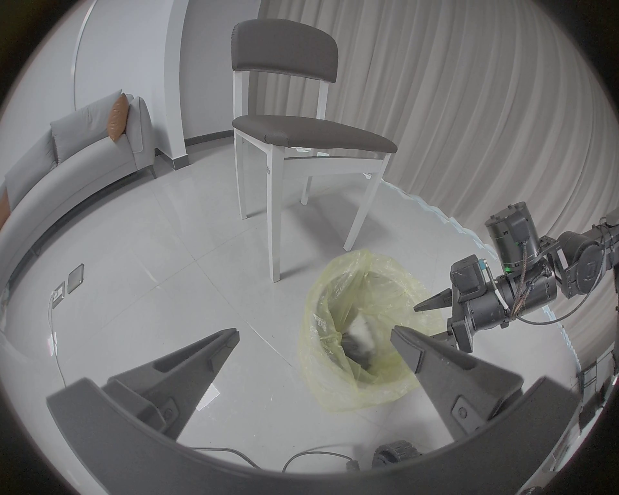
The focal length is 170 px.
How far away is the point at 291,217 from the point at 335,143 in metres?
0.544

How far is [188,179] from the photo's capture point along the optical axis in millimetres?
959

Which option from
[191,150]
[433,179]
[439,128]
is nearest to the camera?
[439,128]

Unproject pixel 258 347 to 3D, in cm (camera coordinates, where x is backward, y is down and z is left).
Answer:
(-40.3, 26.7, 14.0)

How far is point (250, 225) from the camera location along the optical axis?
0.721 metres

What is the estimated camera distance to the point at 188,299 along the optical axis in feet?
1.473

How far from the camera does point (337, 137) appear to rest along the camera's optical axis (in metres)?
0.282

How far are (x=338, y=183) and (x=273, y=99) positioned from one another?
1464mm

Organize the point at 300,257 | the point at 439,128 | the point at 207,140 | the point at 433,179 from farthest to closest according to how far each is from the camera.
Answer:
the point at 207,140 → the point at 433,179 → the point at 439,128 → the point at 300,257

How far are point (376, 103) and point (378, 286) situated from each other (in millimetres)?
1509

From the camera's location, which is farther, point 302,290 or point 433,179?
point 433,179

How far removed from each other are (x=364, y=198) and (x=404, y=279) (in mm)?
320

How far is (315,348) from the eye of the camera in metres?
0.213

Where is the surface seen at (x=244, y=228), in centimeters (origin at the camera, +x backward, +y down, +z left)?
(-70.3, -8.7, 28.8)

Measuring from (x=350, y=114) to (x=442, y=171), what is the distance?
0.930m

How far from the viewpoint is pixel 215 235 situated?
64.8cm

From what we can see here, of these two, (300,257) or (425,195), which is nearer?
(300,257)

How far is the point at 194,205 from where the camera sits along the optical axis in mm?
766

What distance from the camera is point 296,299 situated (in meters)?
0.521

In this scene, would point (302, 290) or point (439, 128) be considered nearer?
point (302, 290)

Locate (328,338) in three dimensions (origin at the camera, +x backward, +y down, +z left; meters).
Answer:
(-0.227, 0.132, -0.028)

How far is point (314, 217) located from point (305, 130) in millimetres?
574

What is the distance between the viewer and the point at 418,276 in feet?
2.198
